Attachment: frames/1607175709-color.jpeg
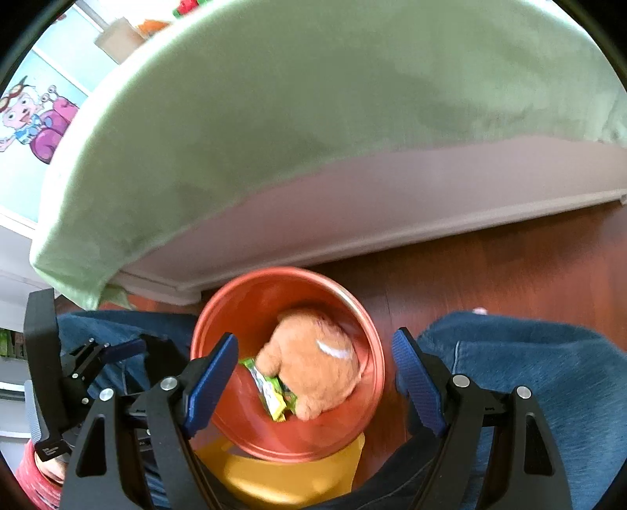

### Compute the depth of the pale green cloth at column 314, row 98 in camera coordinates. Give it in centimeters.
The distance between the lens and the pale green cloth at column 314, row 98 is 12 cm.

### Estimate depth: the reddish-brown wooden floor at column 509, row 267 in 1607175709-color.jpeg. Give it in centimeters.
Looking through the camera, the reddish-brown wooden floor at column 509, row 267 in 1607175709-color.jpeg is about 42 cm away.

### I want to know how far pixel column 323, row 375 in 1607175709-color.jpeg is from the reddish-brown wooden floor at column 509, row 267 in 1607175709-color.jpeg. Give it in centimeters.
The actual distance between pixel column 323, row 375 in 1607175709-color.jpeg and the reddish-brown wooden floor at column 509, row 267 in 1607175709-color.jpeg is close to 47 cm.

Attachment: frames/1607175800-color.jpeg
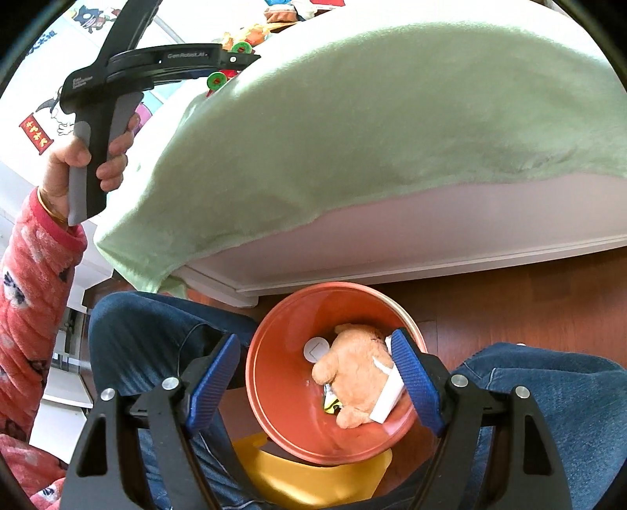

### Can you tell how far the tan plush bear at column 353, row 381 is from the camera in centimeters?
Relative to the camera, the tan plush bear at column 353, row 381 sits at a depth of 33 cm.

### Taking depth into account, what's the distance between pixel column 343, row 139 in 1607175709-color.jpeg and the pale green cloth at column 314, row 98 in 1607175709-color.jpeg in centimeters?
Measured in 3D, the distance from pixel column 343, row 139 in 1607175709-color.jpeg to the pale green cloth at column 314, row 98 in 1607175709-color.jpeg is 5 cm.

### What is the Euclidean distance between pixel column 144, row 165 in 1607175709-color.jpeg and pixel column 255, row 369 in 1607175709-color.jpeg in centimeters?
A string stretched from pixel column 144, row 165 in 1607175709-color.jpeg to pixel column 255, row 369 in 1607175709-color.jpeg would measure 33 cm.

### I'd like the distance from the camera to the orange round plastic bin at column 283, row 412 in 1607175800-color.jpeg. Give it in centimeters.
The distance from the camera to the orange round plastic bin at column 283, row 412 in 1607175800-color.jpeg is 32 cm.

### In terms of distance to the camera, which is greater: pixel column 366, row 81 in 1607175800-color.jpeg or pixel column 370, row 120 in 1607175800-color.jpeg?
Between pixel column 366, row 81 in 1607175800-color.jpeg and pixel column 370, row 120 in 1607175800-color.jpeg, the greater distance from the camera belongs to pixel column 370, row 120 in 1607175800-color.jpeg.

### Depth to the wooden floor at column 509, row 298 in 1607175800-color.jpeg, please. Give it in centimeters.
The wooden floor at column 509, row 298 in 1607175800-color.jpeg lies at roughly 40 cm from the camera.

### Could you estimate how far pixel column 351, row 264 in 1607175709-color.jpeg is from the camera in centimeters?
From where the picture was taken, pixel column 351, row 264 in 1607175709-color.jpeg is about 52 cm away.

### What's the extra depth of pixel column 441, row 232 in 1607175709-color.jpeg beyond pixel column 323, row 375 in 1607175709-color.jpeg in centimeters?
Compared with pixel column 323, row 375 in 1607175709-color.jpeg, pixel column 441, row 232 in 1607175709-color.jpeg is farther from the lens by 7 cm.

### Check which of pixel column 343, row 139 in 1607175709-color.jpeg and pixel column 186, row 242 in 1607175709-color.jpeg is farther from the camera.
From the camera's viewpoint, the farther of pixel column 343, row 139 in 1607175709-color.jpeg and pixel column 186, row 242 in 1607175709-color.jpeg is pixel column 186, row 242 in 1607175709-color.jpeg.

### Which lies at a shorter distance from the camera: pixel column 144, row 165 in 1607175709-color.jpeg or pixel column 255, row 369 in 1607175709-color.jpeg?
Of pixel column 255, row 369 in 1607175709-color.jpeg and pixel column 144, row 165 in 1607175709-color.jpeg, the one nearer the lens is pixel column 144, row 165 in 1607175709-color.jpeg.

